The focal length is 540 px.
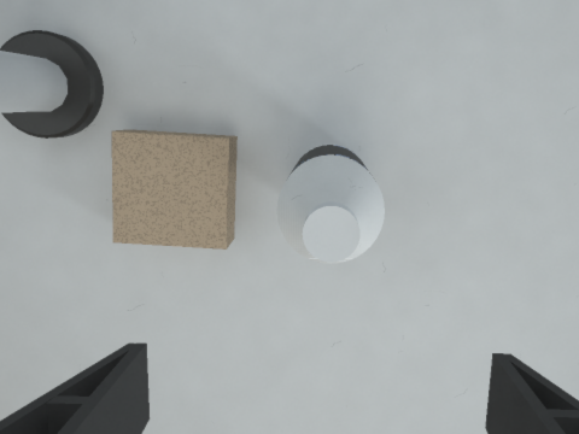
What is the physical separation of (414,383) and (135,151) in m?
0.337

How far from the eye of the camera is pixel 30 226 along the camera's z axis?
522 millimetres

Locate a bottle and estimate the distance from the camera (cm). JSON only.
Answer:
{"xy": [331, 220], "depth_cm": 28.0}

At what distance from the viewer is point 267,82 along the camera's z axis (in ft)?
1.582

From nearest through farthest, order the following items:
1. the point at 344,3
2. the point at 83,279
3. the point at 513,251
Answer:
the point at 344,3 < the point at 513,251 < the point at 83,279

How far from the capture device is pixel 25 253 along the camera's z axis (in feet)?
1.732

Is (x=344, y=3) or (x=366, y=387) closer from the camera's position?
(x=344, y=3)

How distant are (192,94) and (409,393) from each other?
0.350 meters

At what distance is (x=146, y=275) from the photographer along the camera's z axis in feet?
1.718

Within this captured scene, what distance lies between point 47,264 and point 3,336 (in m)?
0.088

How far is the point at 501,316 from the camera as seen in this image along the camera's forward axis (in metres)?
0.507

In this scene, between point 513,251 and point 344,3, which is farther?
point 513,251

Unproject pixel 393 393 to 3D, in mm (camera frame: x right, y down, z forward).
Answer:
(103, 174, 530)

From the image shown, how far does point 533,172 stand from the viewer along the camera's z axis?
48.0cm

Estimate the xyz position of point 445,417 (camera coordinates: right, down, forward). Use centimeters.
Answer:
(15.5, 19.9, 53.1)

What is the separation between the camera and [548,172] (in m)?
0.479

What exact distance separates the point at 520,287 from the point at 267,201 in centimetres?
25.1

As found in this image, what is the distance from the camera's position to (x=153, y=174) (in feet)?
1.516

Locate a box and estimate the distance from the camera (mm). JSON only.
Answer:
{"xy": [174, 188], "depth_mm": 463}
